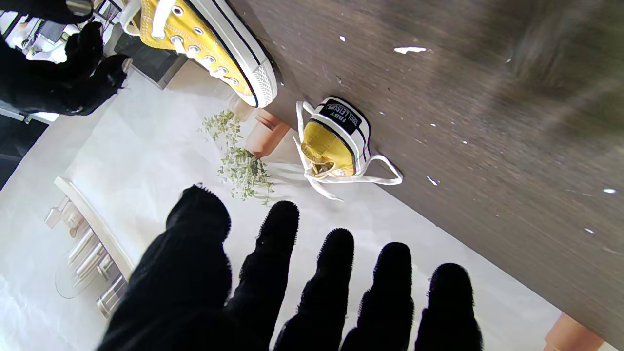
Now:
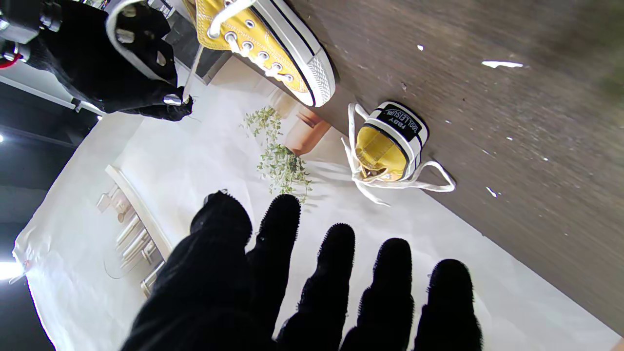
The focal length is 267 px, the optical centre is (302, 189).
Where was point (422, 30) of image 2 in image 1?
[339, 20]
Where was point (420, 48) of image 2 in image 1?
[342, 38]
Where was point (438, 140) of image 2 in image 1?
[380, 133]
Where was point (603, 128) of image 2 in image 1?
[499, 106]
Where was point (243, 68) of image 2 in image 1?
[200, 71]
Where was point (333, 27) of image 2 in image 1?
[267, 22]
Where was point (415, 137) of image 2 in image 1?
[356, 130]
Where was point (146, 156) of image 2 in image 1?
[98, 166]
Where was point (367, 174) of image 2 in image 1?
[319, 170]
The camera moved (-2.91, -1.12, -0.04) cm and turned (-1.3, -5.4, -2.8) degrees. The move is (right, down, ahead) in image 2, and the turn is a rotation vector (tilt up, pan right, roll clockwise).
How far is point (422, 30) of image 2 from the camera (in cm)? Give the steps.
Match in image 1: (339, 20)
Lens distortion: small
With the camera's turn undone = (339, 20) rotated by (1.3, 5.4, 2.8) degrees = (375, 11)
Disparity in x = 375 - 422 = -47 px
Pixels from centre = 375 - 302 = 73 px
Depth = (focal length * move right - pixels from centre * move ahead) / disparity = (267 * (-2.91) - 73 * (-0.04)) / (-47) = (-776.97 - (-2.92)) / (-47) = -774.05 / (-47) = 16.5 cm
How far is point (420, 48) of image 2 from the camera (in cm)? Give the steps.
Match in image 1: (342, 38)
Lens distortion: small
With the camera's turn undone = (342, 38) rotated by (1.3, 5.4, 2.8) degrees = (377, 30)
Disparity in x = 377 - 420 = -43 px
Pixels from centre = 377 - 302 = 75 px
Depth = (focal length * move right - pixels from centre * move ahead) / disparity = (267 * (-2.91) - 75 * (-0.04)) / (-43) = (-776.97 - (-3)) / (-43) = -773.97 / (-43) = 18.0 cm
